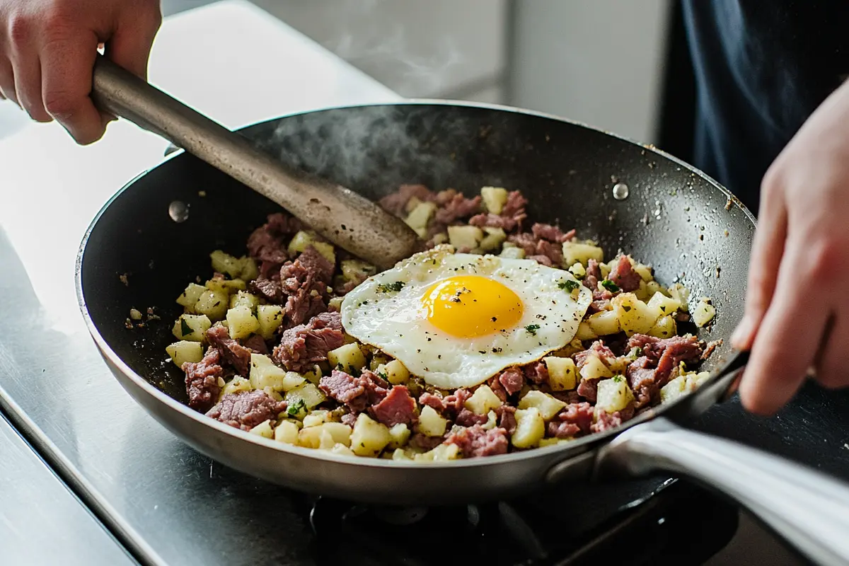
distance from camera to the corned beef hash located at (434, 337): 648mm
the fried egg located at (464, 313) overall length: 118mm
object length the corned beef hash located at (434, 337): 257mm
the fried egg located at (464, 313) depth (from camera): 652mm
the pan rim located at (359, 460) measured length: 245mm
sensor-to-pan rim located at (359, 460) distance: 499mm
